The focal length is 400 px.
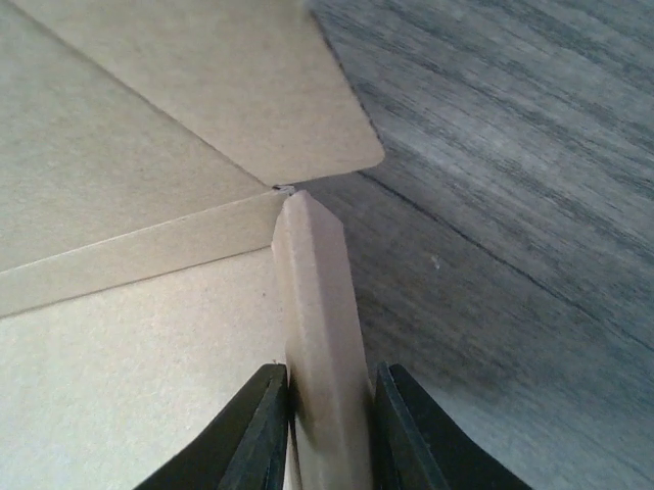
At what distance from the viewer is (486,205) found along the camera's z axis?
116mm

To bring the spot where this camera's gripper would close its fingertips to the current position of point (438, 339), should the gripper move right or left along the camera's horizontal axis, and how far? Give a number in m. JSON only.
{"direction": "right", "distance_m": 0.033}

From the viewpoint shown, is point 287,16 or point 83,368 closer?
point 287,16

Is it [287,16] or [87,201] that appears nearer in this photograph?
[287,16]

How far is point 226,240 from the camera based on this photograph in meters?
0.12

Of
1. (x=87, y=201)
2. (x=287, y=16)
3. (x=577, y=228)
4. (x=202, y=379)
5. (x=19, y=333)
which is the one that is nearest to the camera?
(x=287, y=16)

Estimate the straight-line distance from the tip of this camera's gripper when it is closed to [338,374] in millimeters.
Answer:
19

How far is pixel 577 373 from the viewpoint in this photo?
11.3cm

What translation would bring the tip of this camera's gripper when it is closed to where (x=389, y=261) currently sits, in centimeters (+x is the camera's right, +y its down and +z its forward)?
(1.8, -2.9, 2.8)

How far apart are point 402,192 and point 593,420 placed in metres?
0.09

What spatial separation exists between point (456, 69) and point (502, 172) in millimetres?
33

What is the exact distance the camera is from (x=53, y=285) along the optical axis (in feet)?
0.43

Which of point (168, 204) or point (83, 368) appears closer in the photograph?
point (168, 204)

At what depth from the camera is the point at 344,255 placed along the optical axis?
0.325 feet

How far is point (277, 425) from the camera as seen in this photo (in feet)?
0.21

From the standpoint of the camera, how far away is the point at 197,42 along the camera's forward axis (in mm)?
46

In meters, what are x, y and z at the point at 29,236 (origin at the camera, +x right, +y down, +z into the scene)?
(-0.073, -0.002, 0.097)

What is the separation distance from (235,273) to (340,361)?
0.202 feet

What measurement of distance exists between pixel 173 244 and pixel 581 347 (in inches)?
4.71

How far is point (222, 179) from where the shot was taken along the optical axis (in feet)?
0.26

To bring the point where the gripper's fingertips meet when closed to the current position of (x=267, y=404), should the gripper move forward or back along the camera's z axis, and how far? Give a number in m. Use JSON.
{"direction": "back", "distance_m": 0.025}

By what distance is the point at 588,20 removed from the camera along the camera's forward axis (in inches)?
4.21

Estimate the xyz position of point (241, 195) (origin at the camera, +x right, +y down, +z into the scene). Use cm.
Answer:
(-1.8, -1.1, 8.8)

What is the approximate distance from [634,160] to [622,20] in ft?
0.12

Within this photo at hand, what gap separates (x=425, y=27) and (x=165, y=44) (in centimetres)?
9.4

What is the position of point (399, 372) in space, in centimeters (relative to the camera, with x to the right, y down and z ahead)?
(1.5, 2.6, 8.2)

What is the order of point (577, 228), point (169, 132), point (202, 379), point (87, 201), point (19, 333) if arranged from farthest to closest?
point (19, 333) → point (202, 379) → point (577, 228) → point (87, 201) → point (169, 132)
